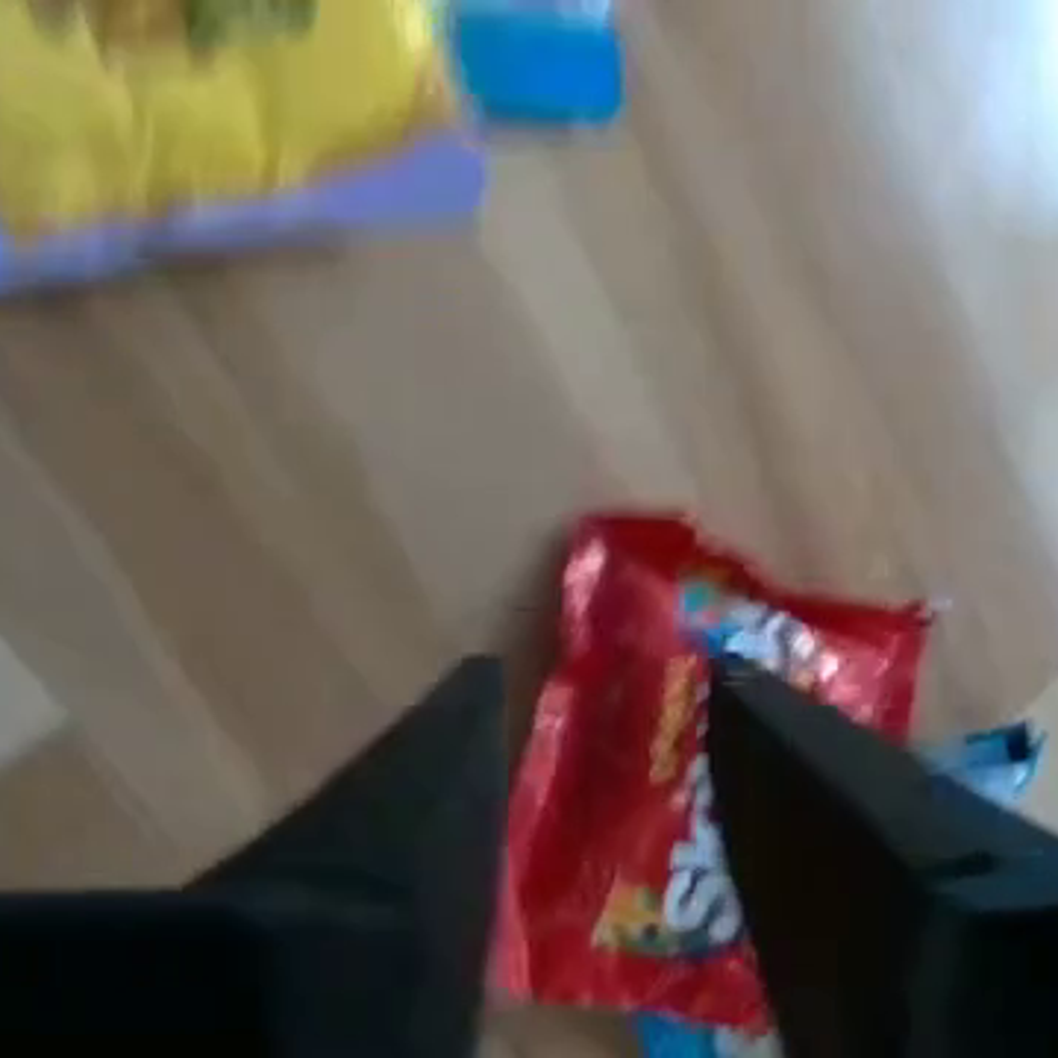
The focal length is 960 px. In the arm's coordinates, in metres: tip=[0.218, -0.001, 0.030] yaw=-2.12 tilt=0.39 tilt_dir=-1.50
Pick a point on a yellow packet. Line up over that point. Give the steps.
Yellow packet: pixel (157, 107)
Where the gripper would land: (500, 607)
Gap right in the picture ≈ -0.048 m
Gap up in the picture ≈ 0.067 m
Picture right, in the arm's axes = (cos(yaw), sin(yaw)) = (cos(-2.12), sin(-2.12)) = (-0.522, -0.853)
Picture up, in the arm's axes = (-sin(yaw), cos(yaw)) = (0.853, -0.522)
Move = gap right * picture right + gap up * picture up = -0.048 * (-0.522, -0.853) + 0.067 * (0.853, -0.522) = (0.082, 0.006) m
Goal = tip + move = (0.218, -0.001) + (0.082, 0.006) = (0.300, 0.005) m
Length of the move = sqrt(0.082^2 + 0.006^2) = 0.082 m
Lined up already (within 0.02 m)? 0.082 >= 0.02, so no
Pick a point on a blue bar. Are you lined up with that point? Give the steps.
Blue bar: pixel (539, 60)
Where the gripper would land: (500, 607)
Gap right in the picture ≈ 0.004 m
Gap up in the picture ≈ 0.082 m
Picture right, in the arm's axes = (cos(yaw), sin(yaw)) = (cos(-2.12), sin(-2.12)) = (-0.522, -0.853)
Picture up, in the arm's axes = (-sin(yaw), cos(yaw)) = (0.853, -0.522)
Move = gap right * picture right + gap up * picture up = 0.004 * (-0.522, -0.853) + 0.082 * (0.853, -0.522) = (0.068, -0.046) m
Goal = tip + move = (0.218, -0.001) + (0.068, -0.046) = (0.286, -0.047) m
Length of the move = sqrt(0.068^2 + (-0.046)^2) = 0.082 m
Lined up (within 0.02 m)? 0.082 >= 0.02, so no
